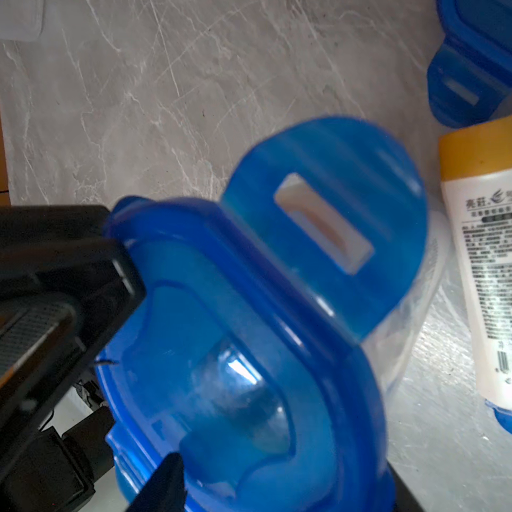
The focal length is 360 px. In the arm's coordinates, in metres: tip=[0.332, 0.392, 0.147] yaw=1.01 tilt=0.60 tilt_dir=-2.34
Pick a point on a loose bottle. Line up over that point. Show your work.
Loose bottle: at (509, 266)
Going straight down, the gripper lands at: (276, 470)
Error right in the picture: about 0.043 m
Error up in the picture: about 0.031 m
Picture right, in the arm's axes = (cos(yaw), sin(yaw)) = (cos(1.01), sin(1.01)) = (0.532, 0.847)
Picture up, in the arm's axes = (-sin(yaw), cos(yaw)) = (-0.847, 0.532)
Move = error right * picture right + error up * picture up = 0.043 * (0.532, 0.847) + 0.031 * (-0.847, 0.532) = (-0.003, 0.053) m
Target = tip + move = (0.332, 0.392) + (-0.003, 0.053) = (0.329, 0.445) m
Distance to move = sqrt((-0.003)^2 + 0.053^2) = 0.053 m
Already lined up (within 0.02 m)? 0.053 >= 0.02, so no
